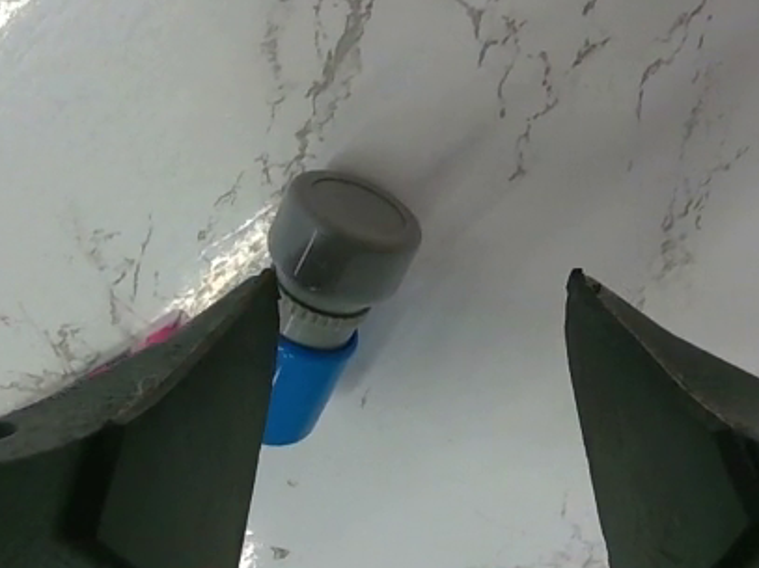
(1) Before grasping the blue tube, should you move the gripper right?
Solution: No.
